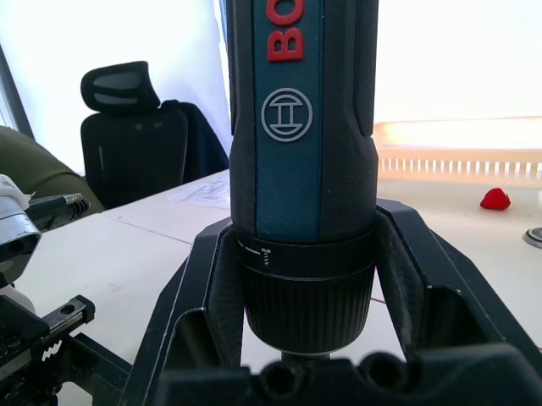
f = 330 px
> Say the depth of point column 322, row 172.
72 mm
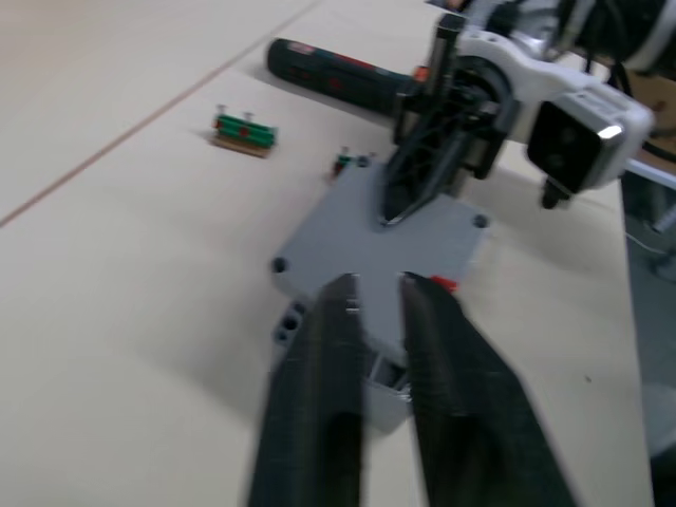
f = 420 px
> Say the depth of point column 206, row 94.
358 mm
